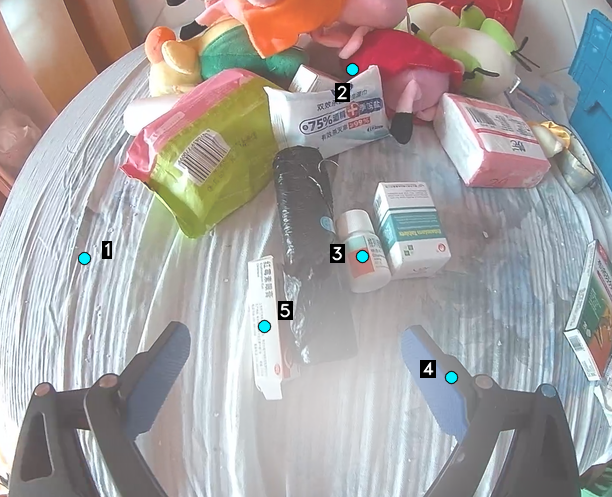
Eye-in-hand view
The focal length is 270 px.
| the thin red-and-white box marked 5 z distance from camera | 5.1 inches |
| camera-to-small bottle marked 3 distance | 5.7 inches |
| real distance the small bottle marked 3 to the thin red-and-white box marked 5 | 2.5 inches |
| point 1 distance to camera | 6.7 inches |
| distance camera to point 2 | 7.8 inches |
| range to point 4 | 2.8 inches |
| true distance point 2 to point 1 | 11.3 inches |
